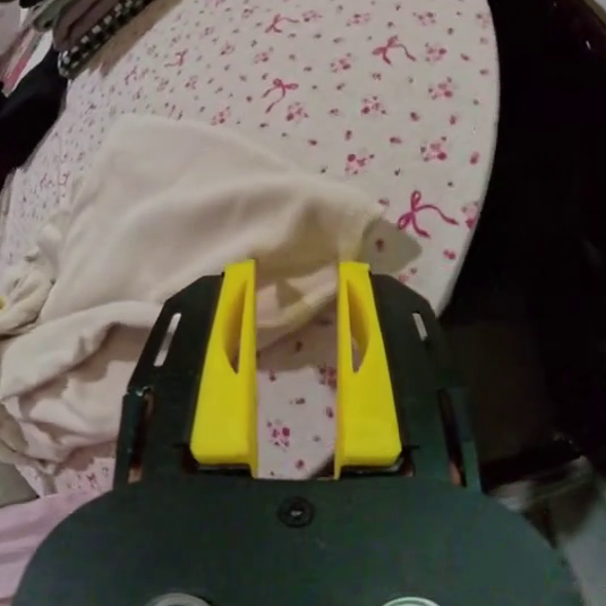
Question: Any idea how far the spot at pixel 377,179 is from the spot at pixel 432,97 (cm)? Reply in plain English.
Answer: A straight line from the spot at pixel 377,179 to the spot at pixel 432,97 would be 9.6 cm long.

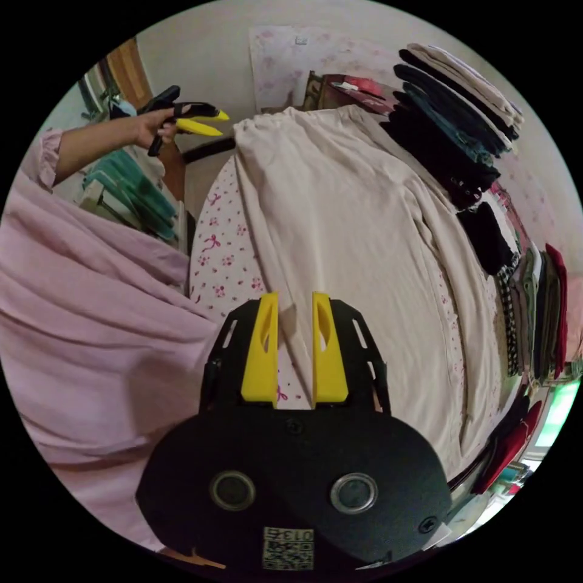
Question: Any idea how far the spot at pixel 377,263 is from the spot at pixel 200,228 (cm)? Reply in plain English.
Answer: A straight line from the spot at pixel 377,263 to the spot at pixel 200,228 would be 31.0 cm long.

